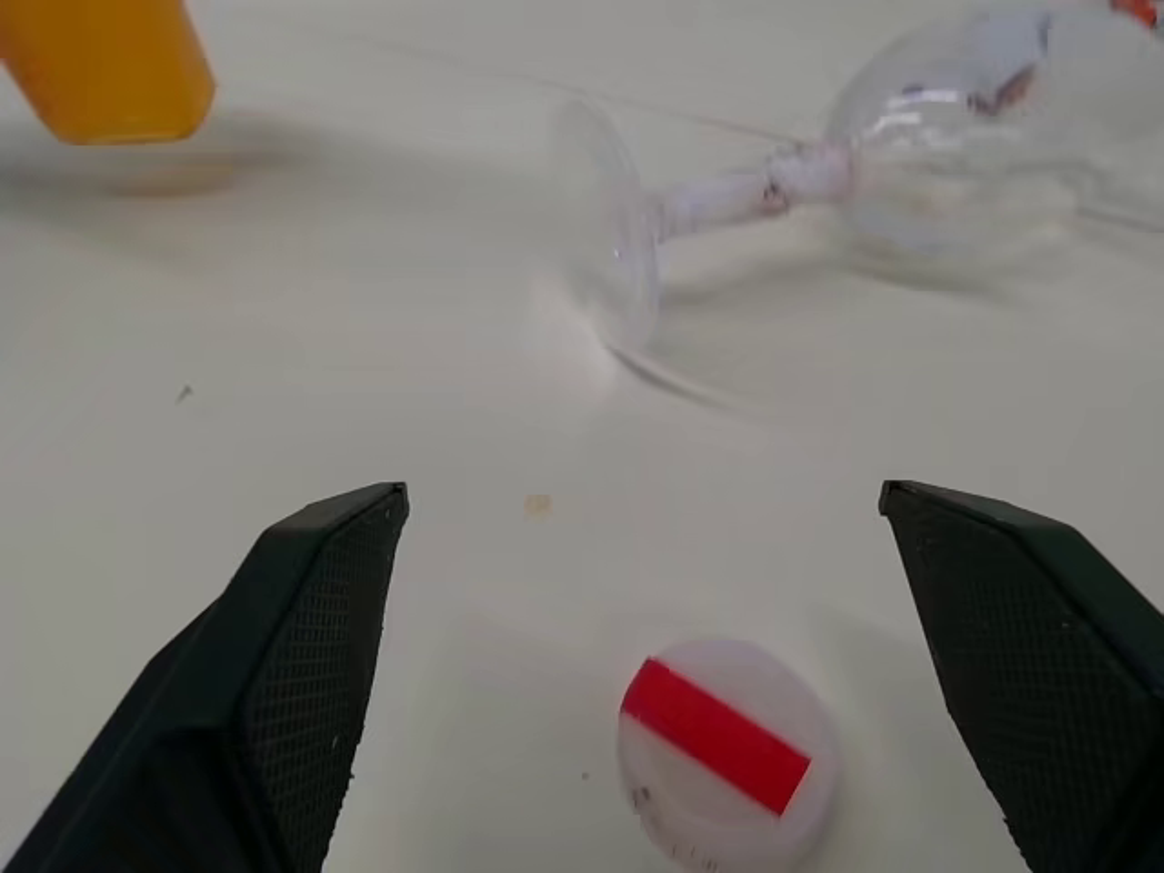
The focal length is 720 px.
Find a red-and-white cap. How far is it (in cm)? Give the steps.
Location: (726, 750)
Opposite edges: (621, 756), (839, 756)
Span in the image = 839 - 621 = 218 px
Real span: about 3.9 cm
Distance = focal length * real span / span in the image = 720 * 3.9 / 218 = 12.9 cm
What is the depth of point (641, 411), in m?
0.193
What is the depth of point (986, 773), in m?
0.078
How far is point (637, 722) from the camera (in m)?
0.131
